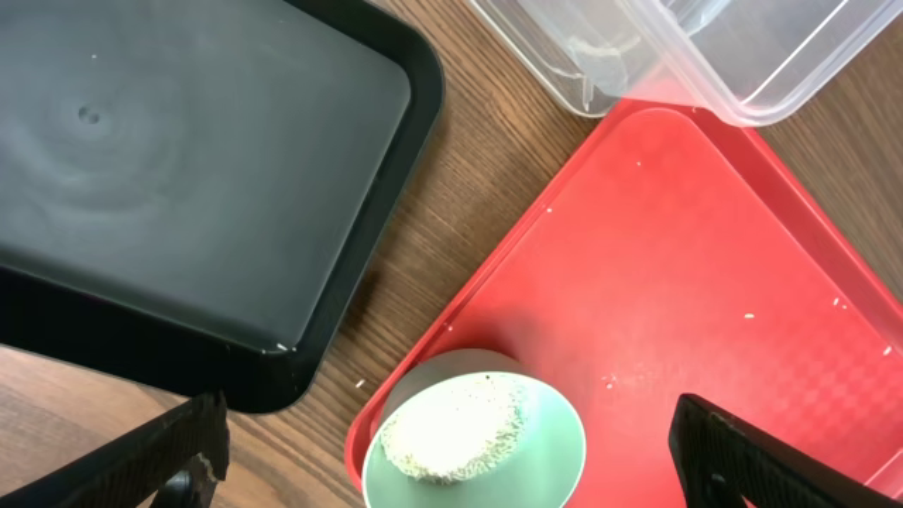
**Would the hand remain short of the red tray at column 672, row 282 following a 300 mm forward move along its axis? Yes or no?**
No

**Robot, how far forward along the gripper's pointing direction is the black tray at column 186, row 330 from your fingertips?**
121 mm

**Q: lateral offset of the black tray at column 186, row 330 from the end effector's fingertips.**
Left 135 mm

**The red tray at column 672, row 282 is on the left or the right of the end effector?**
Right

